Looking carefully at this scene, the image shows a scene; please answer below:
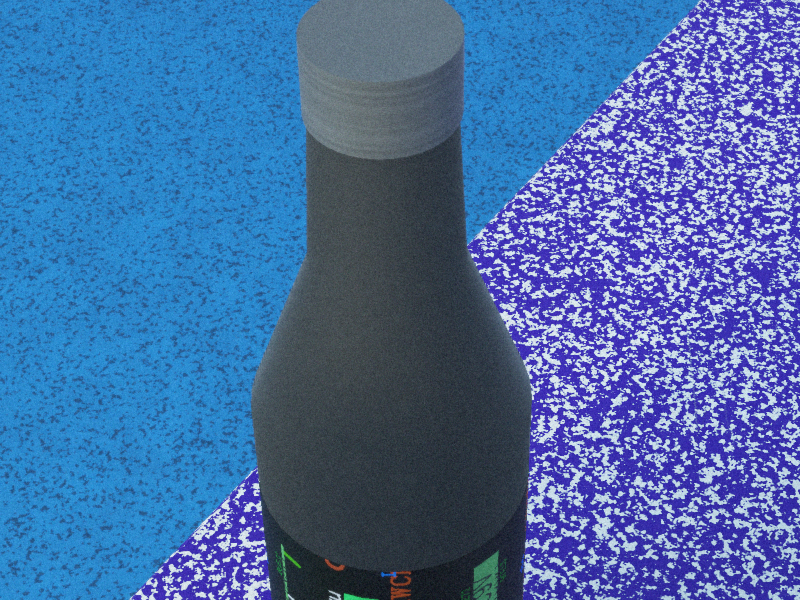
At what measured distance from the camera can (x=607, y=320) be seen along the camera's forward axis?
1.960 feet

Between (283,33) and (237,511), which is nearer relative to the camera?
(237,511)

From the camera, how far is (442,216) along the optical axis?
0.34 meters

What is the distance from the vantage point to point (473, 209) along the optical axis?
2086 mm

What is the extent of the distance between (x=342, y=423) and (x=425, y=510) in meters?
0.03

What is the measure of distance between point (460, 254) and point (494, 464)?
0.05 meters

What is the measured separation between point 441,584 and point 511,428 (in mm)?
39

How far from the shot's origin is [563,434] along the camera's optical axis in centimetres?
56.1

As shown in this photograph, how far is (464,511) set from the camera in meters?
0.37

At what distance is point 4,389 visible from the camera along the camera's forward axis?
1889mm

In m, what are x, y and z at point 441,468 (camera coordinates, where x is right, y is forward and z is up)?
(0.008, 0.362, -0.034)

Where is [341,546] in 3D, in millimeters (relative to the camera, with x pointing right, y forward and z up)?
(-12, 376, -51)

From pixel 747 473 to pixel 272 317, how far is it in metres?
1.44

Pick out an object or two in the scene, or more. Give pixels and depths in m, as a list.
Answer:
- bottle (389, 336): 0.348 m

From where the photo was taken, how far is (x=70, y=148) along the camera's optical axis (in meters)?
2.18

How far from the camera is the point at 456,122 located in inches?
12.85

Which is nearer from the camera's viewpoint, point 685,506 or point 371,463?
point 371,463

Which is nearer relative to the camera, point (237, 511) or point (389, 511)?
point (389, 511)
